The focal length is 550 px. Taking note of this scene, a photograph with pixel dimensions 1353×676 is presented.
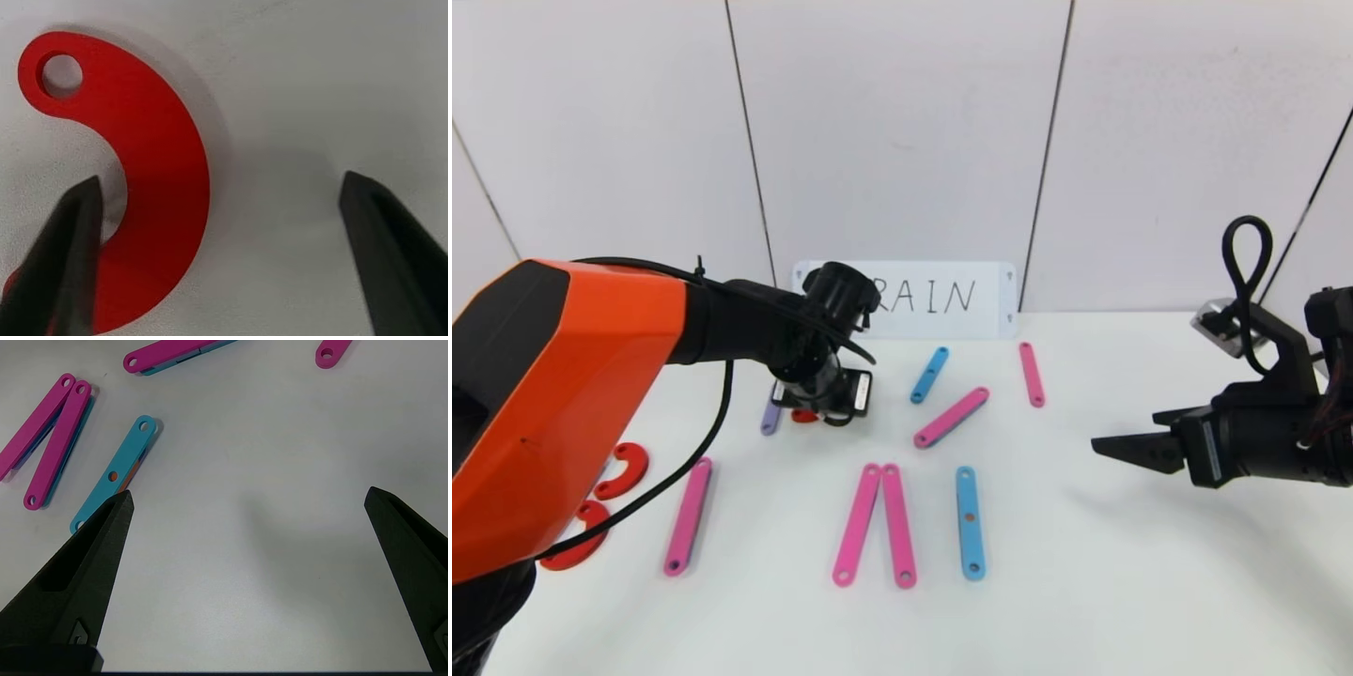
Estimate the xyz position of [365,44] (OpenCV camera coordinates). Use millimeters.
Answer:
(30, -27, 124)

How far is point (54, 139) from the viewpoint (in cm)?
12.4

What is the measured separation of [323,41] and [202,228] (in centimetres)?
4.9

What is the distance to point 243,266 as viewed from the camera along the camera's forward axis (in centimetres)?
12.7

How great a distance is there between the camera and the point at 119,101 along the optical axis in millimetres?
117

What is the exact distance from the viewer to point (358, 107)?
0.125 m

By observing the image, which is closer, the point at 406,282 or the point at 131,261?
the point at 406,282

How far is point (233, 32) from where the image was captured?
12.4 cm

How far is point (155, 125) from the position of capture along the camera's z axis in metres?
0.118

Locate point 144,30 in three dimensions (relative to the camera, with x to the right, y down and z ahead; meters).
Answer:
(-0.018, -0.030, 0.123)

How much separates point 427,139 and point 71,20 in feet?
0.273

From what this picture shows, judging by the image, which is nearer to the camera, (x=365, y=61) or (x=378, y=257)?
(x=378, y=257)

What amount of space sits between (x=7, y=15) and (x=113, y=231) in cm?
5.4

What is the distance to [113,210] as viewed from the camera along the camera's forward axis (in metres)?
0.125

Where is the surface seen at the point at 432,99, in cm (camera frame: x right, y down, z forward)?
(4.5, -1.5, 12.5)

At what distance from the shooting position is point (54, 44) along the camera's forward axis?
0.115 meters

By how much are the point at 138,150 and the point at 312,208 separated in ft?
0.137

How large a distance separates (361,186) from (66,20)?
0.073 metres

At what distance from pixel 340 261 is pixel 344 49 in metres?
0.047

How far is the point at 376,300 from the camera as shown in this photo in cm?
9.7
